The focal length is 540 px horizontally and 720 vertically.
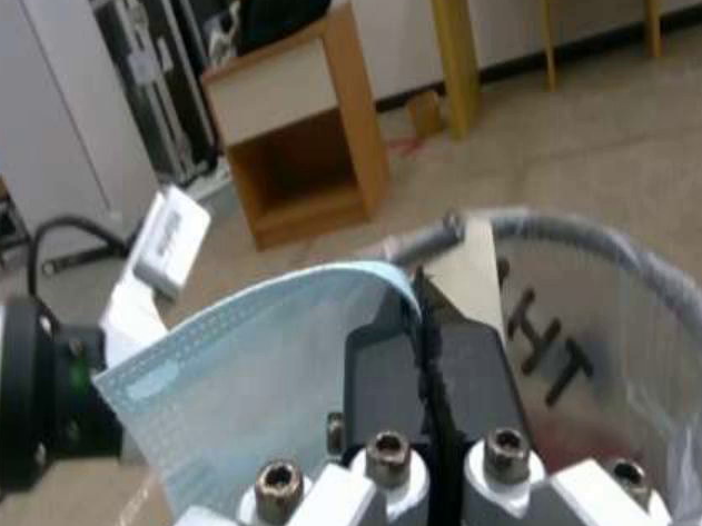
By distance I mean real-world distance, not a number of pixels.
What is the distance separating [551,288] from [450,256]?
5.4 cm

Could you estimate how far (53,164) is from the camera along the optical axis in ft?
7.207

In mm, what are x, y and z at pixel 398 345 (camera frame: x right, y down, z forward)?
(10, 13, 114)

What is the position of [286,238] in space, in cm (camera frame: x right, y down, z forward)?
(-20.4, -5.6, 173.7)

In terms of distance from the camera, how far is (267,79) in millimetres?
1536

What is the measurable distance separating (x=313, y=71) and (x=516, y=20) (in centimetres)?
99.7

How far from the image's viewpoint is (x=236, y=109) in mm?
1595

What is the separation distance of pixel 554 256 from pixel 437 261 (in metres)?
0.061

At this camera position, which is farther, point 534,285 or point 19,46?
point 19,46

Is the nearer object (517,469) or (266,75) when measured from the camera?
(517,469)

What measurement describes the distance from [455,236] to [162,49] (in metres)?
2.609

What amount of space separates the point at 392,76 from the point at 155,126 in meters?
1.132

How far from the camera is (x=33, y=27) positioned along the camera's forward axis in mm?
2001

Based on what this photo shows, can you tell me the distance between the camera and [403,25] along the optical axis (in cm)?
225.4

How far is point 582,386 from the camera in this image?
263 mm

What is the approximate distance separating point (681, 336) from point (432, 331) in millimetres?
145

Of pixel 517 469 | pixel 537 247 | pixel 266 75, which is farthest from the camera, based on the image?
pixel 266 75

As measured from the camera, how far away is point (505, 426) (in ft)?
0.308

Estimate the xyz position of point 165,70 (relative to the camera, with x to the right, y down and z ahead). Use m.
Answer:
(-0.875, -0.678, 2.632)

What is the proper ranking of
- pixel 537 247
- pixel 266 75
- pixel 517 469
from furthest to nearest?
1. pixel 266 75
2. pixel 537 247
3. pixel 517 469

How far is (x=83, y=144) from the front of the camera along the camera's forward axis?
6.974 feet

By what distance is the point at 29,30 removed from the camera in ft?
6.581

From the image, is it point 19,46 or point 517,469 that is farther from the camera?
point 19,46
